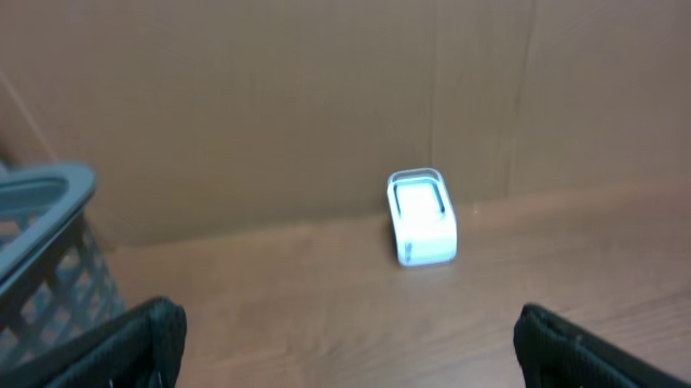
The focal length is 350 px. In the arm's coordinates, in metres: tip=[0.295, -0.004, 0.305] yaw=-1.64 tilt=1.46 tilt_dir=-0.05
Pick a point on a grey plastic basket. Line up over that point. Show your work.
Grey plastic basket: at (58, 291)
Going straight down, the gripper lands: below the image
Gap right in the image: about -0.212 m
Gap up in the image: about 0.105 m
Image right, in the arm's axes = (cos(yaw), sin(yaw)) = (cos(-1.64), sin(-1.64)) = (-0.069, -0.998)
Image up, in the arm's axes = (-sin(yaw), cos(yaw)) = (0.998, -0.069)
Move = gap right * image right + gap up * image up = -0.212 * (-0.069, -0.998) + 0.105 * (0.998, -0.069) = (0.119, 0.204) m
Target = tip + move = (0.295, -0.004) + (0.119, 0.204) = (0.414, 0.200) m
Distance to move = sqrt(0.119^2 + 0.204^2) = 0.236 m
Lined up already (within 0.02 m)? 0.236 >= 0.02, so no
